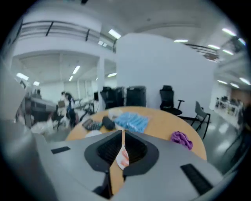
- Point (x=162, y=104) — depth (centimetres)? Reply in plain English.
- Measured from the camera, point (x=162, y=104) is 159.5 centimetres away.
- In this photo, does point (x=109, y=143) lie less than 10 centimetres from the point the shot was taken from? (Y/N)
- Y
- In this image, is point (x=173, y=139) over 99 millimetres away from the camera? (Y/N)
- Y
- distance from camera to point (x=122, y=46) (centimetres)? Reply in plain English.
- Point (x=122, y=46) sits 209.5 centimetres from the camera.
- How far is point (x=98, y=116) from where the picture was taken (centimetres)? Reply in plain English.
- From the lens, point (x=98, y=116) is about 62.0 centimetres away.
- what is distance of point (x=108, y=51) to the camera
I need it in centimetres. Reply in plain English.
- The distance between the lens and point (x=108, y=51) is 218.2 centimetres.
